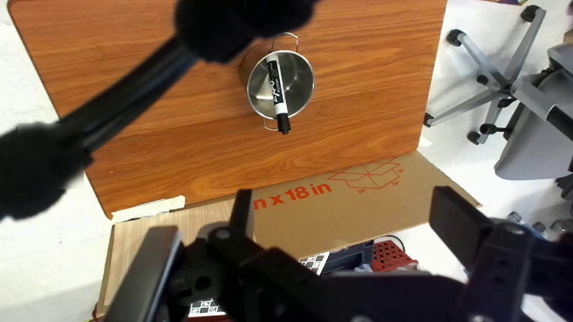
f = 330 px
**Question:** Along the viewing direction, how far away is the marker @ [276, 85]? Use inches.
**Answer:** 18.5 in

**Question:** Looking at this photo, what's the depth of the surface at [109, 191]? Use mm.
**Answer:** 528 mm

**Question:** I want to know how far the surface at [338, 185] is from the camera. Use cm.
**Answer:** 63.1 cm

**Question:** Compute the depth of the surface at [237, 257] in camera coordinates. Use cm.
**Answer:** 10.0 cm

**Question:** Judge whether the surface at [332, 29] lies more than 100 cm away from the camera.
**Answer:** no

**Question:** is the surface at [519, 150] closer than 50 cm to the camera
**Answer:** no

